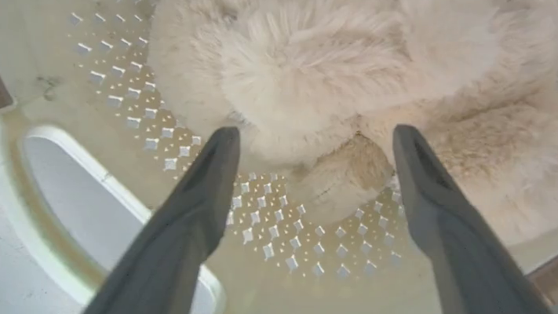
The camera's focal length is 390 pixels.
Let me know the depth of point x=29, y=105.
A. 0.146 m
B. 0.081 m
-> A.
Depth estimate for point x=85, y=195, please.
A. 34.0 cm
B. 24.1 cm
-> A.
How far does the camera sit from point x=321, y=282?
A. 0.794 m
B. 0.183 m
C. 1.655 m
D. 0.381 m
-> B.
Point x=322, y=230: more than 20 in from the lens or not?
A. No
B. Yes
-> A.
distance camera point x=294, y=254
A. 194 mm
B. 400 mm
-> A.
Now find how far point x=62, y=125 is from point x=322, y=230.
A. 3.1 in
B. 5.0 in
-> B.
